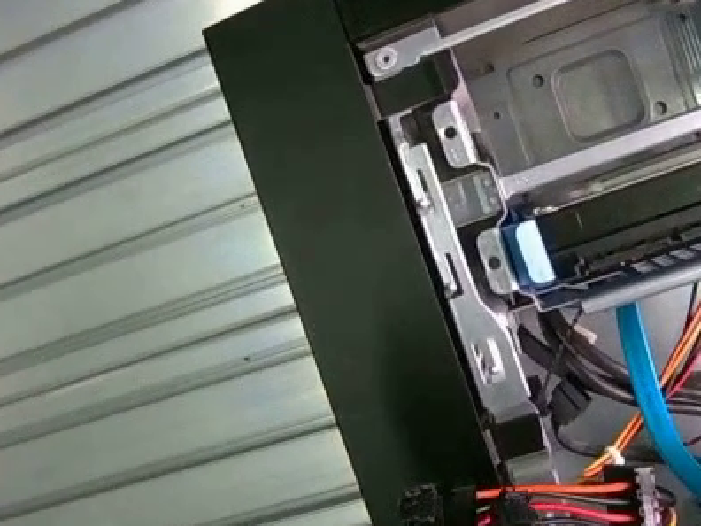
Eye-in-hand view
Q: Is the surface at (147, 68) further away from the camera than the surface at (524, 68)?
A: Yes.
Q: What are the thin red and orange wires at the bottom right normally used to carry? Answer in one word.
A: Electricity
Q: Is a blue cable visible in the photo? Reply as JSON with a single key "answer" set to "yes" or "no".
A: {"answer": "yes"}
Q: Tell me if the spot at (666, 236) is farther away than the surface at (675, 80).
A: No.
Q: What is the true 3D distance from the surface at (271, 344) to the spot at (666, 236)? Roughly is fine.
A: Roughly 23 cm.
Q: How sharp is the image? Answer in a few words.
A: Slightly soft, but mostly clear
